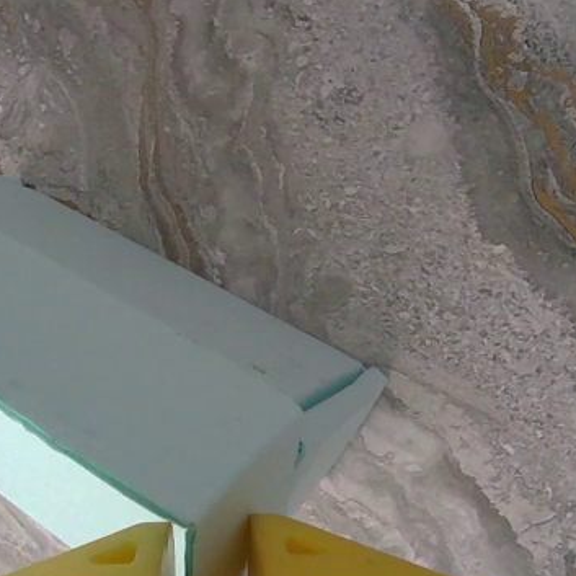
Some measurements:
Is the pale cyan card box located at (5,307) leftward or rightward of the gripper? left
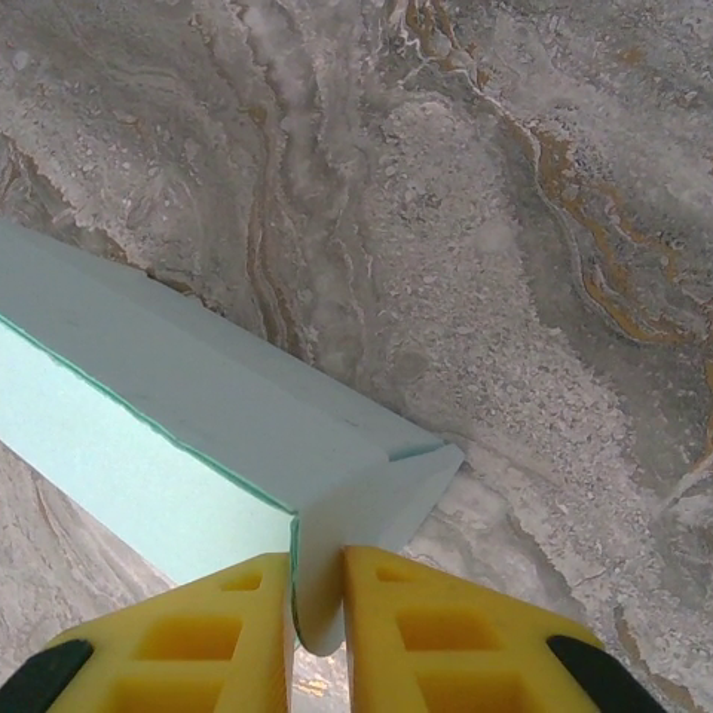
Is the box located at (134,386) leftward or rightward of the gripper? left
